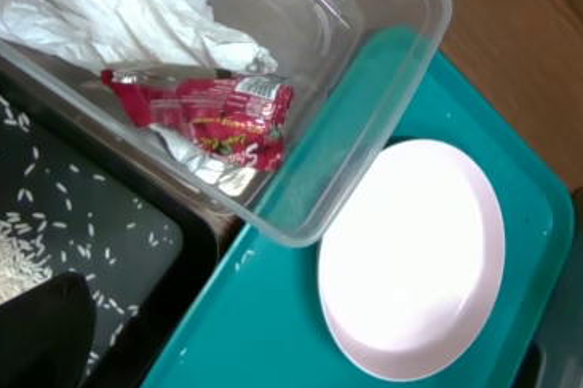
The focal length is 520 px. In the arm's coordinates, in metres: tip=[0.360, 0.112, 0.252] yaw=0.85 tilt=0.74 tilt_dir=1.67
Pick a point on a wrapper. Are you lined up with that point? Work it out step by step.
Wrapper: at (206, 117)
Going straight down, the gripper lands at: (117, 191)
Error right in the image ≈ 0.040 m
Error up in the image ≈ 0.044 m
Image right, in the arm's axes = (cos(yaw), sin(yaw)) = (cos(0.85), sin(0.85)) = (0.660, 0.751)
Image up, in the arm's axes = (-sin(yaw), cos(yaw)) = (-0.751, 0.660)
Move = error right * image right + error up * image up = 0.040 * (0.660, 0.751) + 0.044 * (-0.751, 0.660) = (-0.007, 0.059) m
New position = tip + move = (0.360, 0.112) + (-0.007, 0.059) = (0.353, 0.171) m
Distance to move = sqrt((-0.007)^2 + 0.059^2) = 0.059 m
Lined up (within 0.02 m)? 0.059 >= 0.02, so no
